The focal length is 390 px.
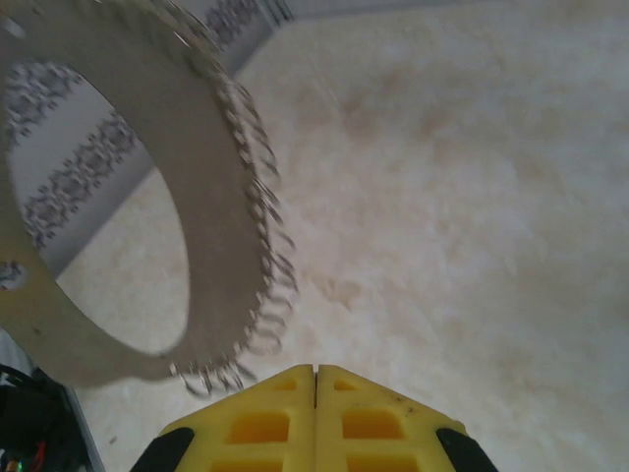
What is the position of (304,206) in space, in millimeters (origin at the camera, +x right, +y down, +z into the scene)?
(-12, -39, 454)

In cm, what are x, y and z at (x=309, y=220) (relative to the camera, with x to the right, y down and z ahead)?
(-0.6, -2.2, 43.5)

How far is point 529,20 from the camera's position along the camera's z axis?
1.436ft

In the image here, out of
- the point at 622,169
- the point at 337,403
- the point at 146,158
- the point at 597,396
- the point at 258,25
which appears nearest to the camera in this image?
the point at 337,403

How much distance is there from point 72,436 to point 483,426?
43.0 cm

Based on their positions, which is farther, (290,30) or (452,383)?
(290,30)

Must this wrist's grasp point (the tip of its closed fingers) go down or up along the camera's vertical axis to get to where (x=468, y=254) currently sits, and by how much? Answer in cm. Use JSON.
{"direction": "up", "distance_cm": 2.4}

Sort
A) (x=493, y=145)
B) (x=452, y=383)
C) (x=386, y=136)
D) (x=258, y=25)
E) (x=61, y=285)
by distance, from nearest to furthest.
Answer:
(x=452, y=383)
(x=493, y=145)
(x=386, y=136)
(x=61, y=285)
(x=258, y=25)

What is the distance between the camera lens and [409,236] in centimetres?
35.9

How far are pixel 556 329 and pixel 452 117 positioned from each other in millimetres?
248

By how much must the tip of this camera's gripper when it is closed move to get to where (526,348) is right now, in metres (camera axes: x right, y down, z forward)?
(0.144, 0.039, 0.169)

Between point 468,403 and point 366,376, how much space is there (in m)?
0.08

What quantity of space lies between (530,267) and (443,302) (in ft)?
0.23

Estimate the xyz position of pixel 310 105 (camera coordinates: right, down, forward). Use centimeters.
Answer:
(-0.7, -19.8, 57.0)

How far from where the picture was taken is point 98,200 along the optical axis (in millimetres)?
719

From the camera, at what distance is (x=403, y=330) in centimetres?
31.2

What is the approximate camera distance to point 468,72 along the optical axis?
441 millimetres

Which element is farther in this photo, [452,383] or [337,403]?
[452,383]

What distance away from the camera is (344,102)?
20.88 inches

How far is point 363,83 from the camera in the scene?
0.53 m

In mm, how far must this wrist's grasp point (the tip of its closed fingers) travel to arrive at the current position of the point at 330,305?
267

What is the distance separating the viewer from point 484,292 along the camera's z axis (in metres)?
0.30

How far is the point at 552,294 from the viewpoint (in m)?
0.27

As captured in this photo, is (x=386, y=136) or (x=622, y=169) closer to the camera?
(x=622, y=169)

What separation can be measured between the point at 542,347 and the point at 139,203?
634 millimetres

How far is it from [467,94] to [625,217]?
8.35 inches

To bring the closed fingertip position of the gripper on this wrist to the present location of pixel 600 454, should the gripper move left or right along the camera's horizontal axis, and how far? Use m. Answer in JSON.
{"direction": "right", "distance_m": 0.160}
